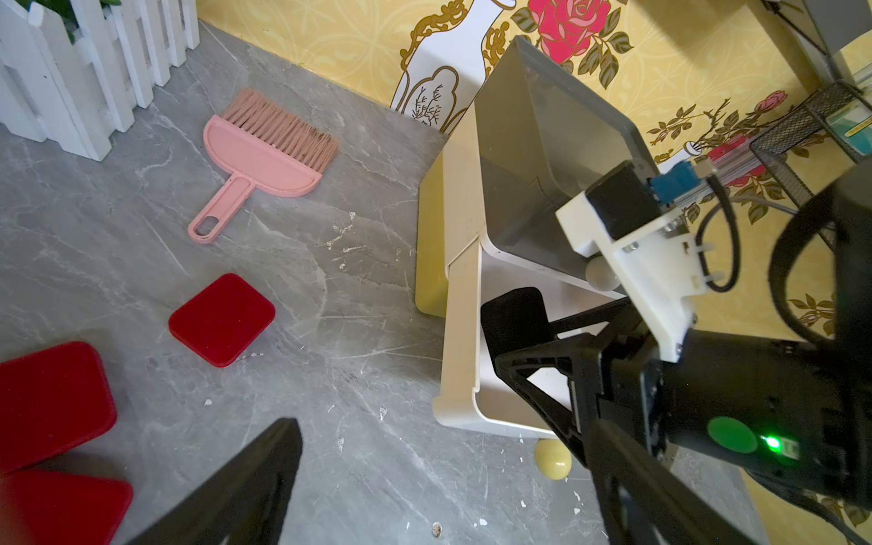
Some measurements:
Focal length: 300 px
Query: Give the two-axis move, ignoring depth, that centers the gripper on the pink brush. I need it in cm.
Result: left by 18.9, up by 3.8
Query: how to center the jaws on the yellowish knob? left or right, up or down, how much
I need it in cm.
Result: right by 9.1, down by 14.8
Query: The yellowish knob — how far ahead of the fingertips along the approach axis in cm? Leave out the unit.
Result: 8.9
